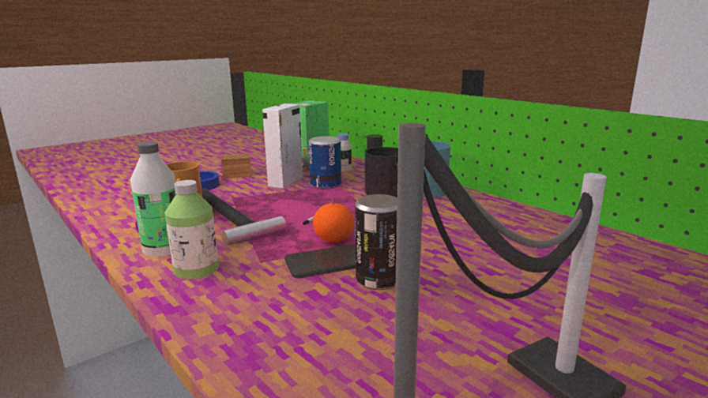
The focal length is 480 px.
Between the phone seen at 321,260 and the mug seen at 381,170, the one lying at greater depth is the mug.
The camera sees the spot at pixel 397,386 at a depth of 37cm.
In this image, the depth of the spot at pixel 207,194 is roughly 101cm.
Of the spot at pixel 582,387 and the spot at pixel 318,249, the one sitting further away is the spot at pixel 318,249.
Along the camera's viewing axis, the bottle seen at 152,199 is 75cm out.
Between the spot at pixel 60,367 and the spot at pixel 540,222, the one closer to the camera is the spot at pixel 540,222.
